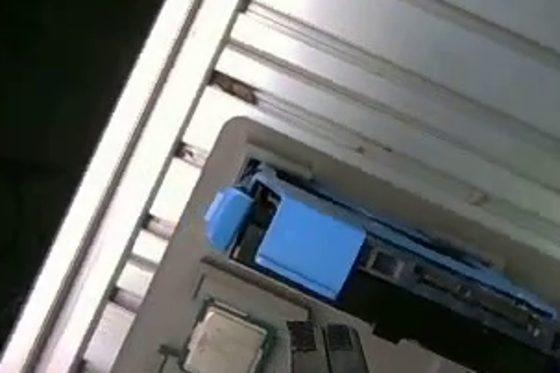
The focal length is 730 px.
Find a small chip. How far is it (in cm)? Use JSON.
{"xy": [224, 344], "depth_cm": 34.3}
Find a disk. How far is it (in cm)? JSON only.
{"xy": [422, 281], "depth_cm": 21.1}
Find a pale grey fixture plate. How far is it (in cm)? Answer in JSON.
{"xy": [237, 161], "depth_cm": 35.5}
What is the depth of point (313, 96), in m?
0.371
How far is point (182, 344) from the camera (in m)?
0.352
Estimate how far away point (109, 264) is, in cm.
36.5
